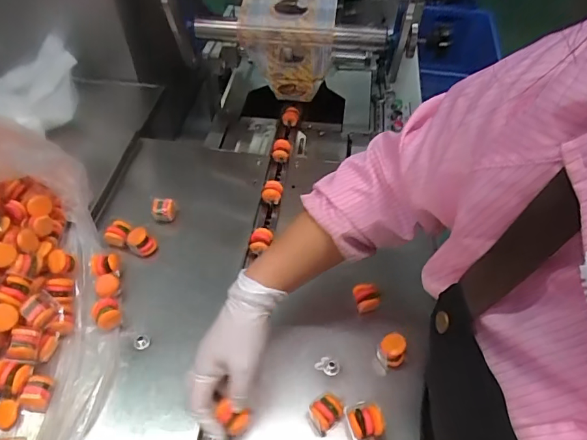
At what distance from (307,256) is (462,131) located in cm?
20.3

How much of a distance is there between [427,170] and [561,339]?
0.164 meters

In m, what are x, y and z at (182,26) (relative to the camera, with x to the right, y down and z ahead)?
(-0.178, -0.312, 0.729)

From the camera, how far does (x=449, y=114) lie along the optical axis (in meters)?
0.359

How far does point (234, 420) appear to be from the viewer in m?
0.461

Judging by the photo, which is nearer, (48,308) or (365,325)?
(48,308)

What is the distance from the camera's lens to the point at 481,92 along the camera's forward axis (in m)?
0.324

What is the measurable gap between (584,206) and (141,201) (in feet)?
2.830

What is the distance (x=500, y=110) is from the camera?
0.292m

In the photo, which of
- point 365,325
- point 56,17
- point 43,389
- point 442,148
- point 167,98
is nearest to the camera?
point 442,148

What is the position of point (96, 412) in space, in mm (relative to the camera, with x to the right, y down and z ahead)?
(-217, 213, 498)

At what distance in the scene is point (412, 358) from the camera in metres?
0.550

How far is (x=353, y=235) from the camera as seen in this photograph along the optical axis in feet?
1.540

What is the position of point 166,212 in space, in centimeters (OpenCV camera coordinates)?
(-18.4, -1.1, 65.4)

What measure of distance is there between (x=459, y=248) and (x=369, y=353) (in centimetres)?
28.9

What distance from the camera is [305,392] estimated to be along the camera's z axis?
52.9 centimetres

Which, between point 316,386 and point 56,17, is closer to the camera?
point 316,386

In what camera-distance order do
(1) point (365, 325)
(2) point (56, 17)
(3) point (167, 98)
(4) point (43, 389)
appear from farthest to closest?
(3) point (167, 98) > (2) point (56, 17) > (1) point (365, 325) > (4) point (43, 389)

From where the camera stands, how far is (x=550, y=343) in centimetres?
25.7

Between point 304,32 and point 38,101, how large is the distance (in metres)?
0.465

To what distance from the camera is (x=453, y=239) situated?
1.014 ft

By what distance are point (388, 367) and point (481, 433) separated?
264 mm

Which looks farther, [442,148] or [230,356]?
[230,356]
